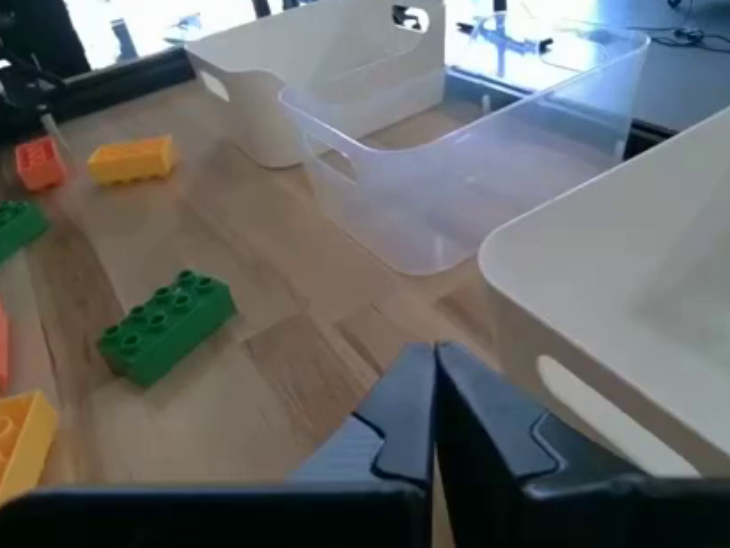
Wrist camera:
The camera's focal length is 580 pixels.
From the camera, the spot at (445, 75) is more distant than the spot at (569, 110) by 8 inches.
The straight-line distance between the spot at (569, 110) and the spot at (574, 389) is 7 inches.
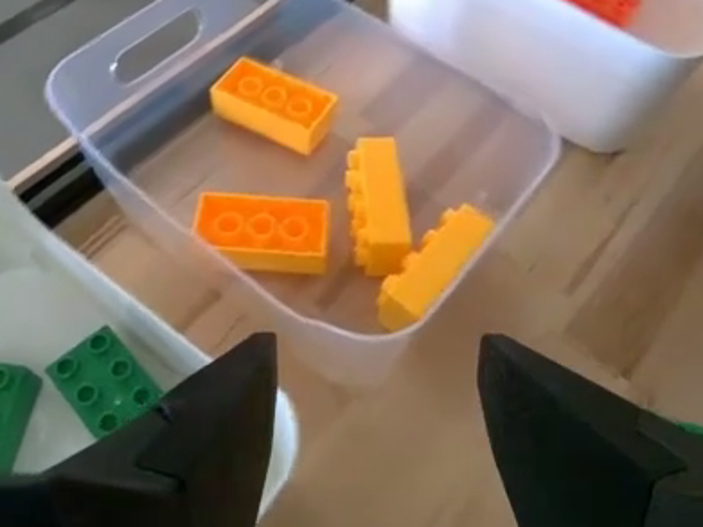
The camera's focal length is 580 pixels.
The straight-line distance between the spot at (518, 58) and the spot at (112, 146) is 9 inches.
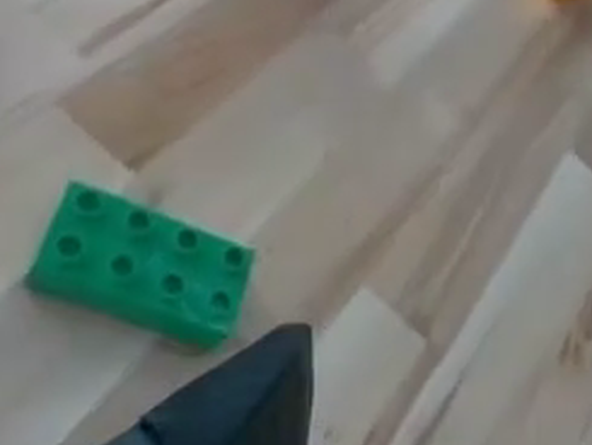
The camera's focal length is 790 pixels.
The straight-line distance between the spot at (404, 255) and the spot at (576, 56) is 7 inches.
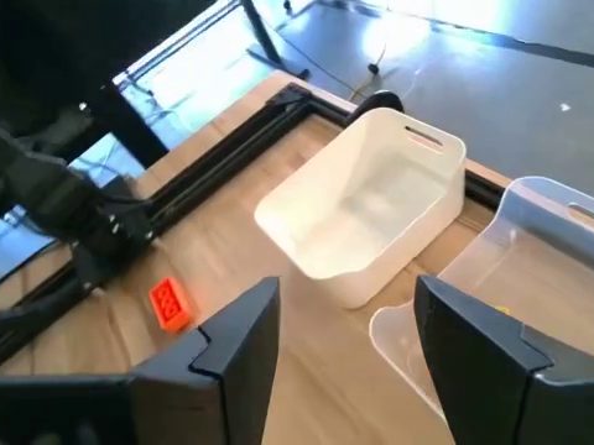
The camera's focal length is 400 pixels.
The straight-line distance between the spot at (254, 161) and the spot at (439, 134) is 12 inches.
